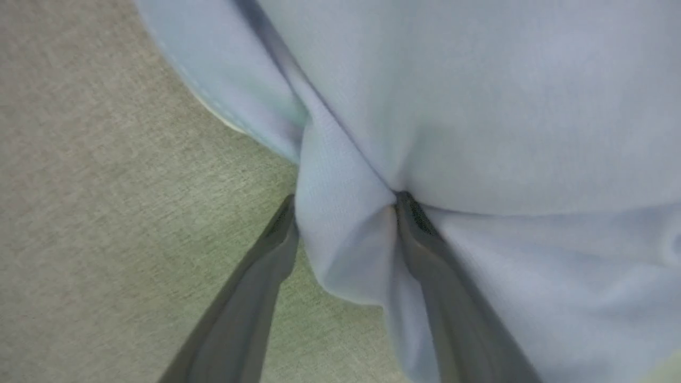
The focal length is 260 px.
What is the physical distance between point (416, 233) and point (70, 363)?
160 mm

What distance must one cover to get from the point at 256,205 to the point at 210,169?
19 mm

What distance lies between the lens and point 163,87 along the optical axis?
3.16 inches

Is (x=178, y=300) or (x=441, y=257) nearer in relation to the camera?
(x=441, y=257)

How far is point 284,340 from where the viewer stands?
109 millimetres

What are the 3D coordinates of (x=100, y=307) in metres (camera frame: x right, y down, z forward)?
(-0.096, 0.051, 0.098)

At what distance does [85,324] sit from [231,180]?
0.091 metres

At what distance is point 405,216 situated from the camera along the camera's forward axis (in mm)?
91

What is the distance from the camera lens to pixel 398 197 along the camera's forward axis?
0.324 ft

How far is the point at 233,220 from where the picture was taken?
0.093 meters

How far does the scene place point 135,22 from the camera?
75 millimetres

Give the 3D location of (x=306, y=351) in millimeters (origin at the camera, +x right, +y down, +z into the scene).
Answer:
(-15, 75, 112)

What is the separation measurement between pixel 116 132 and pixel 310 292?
89 millimetres

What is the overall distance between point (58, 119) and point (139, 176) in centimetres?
3.1

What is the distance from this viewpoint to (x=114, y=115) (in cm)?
8.1

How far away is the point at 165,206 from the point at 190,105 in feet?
0.120

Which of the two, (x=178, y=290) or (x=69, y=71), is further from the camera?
(x=178, y=290)

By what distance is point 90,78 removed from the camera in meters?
0.078

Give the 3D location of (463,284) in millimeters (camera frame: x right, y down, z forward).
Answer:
(31, 27, 65)

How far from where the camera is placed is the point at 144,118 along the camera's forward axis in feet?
0.269
